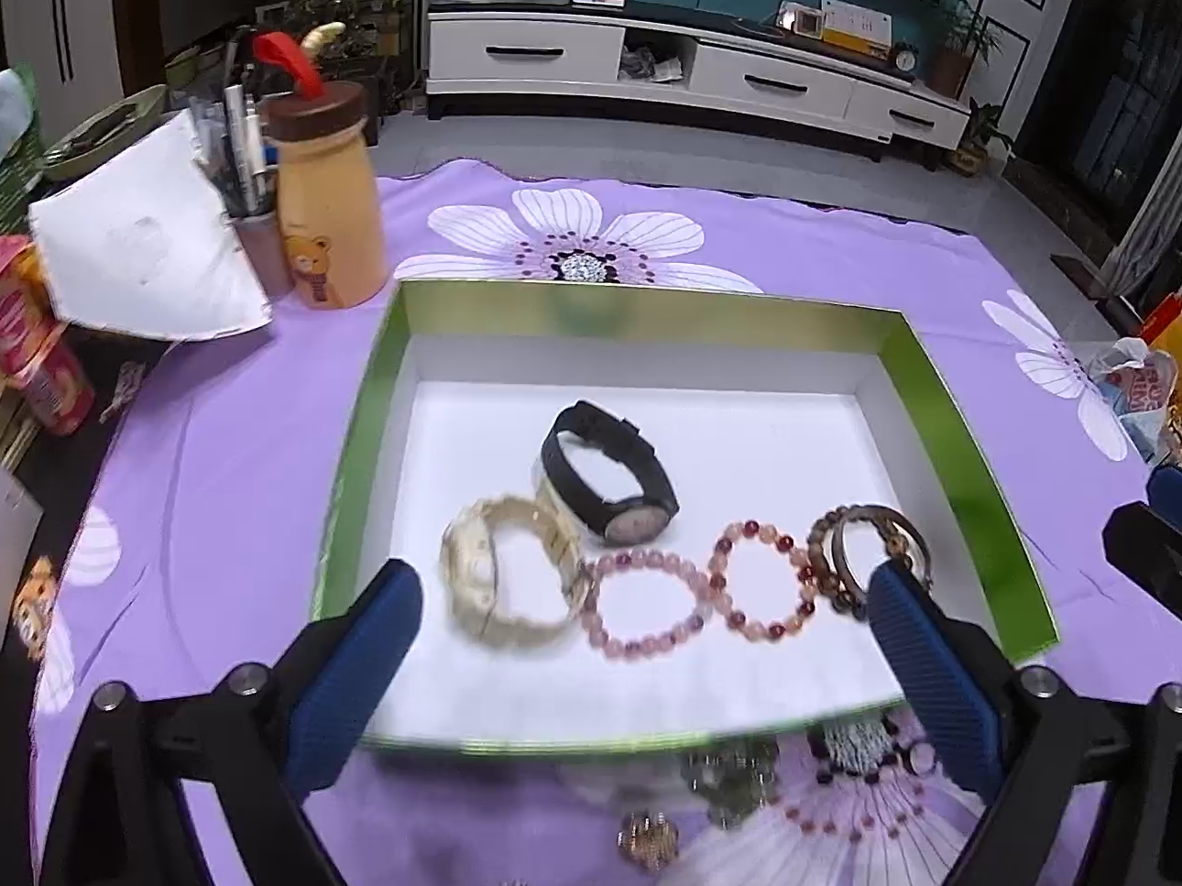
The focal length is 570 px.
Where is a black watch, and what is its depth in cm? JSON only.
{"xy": [634, 519], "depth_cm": 24.0}
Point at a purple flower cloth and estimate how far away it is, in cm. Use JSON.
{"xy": [217, 474], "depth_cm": 23.4}
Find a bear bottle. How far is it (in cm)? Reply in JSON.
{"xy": [323, 180], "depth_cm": 27.1}
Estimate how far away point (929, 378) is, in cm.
27.3
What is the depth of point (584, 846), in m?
0.164
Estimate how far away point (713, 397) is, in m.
0.326
